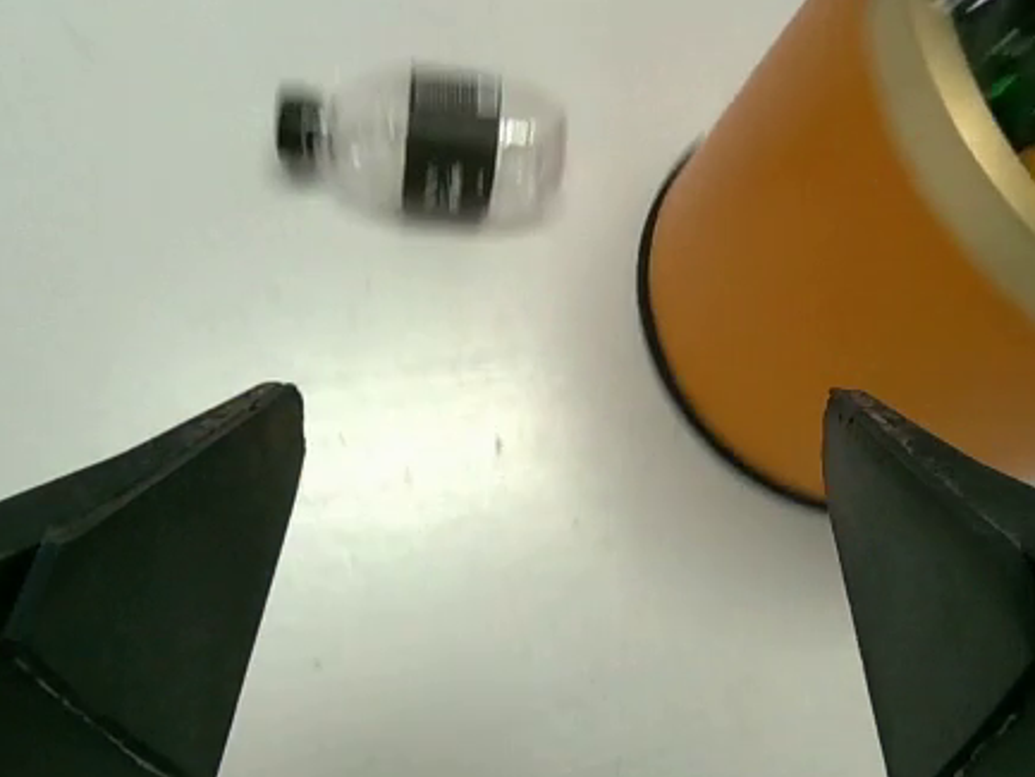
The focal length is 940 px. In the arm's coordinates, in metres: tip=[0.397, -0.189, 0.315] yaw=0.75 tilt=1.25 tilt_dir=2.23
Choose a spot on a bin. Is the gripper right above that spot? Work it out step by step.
Bin: pixel (856, 233)
Going straight down, the gripper lands at: (416, 563)
Offset right in the picture ≈ 0.117 m
Offset up in the picture ≈ 0.088 m
Picture right, in the arm's axes = (cos(yaw), sin(yaw)) = (cos(0.75), sin(0.75)) = (0.732, 0.682)
Picture up, in the arm's axes = (-sin(yaw), cos(yaw)) = (-0.682, 0.732)
Move = offset right × picture right + offset up × picture up = 0.117 × (0.732, 0.682) + 0.088 × (-0.682, 0.732) = (0.026, 0.144) m
Goal = tip + move = (0.397, -0.189) + (0.026, 0.144) = (0.423, -0.045) m
Length of the move = √(0.026² + 0.144²) = 0.146 m
Lined up (within 0.02 m)? 0.146 ≥ 0.02, so no
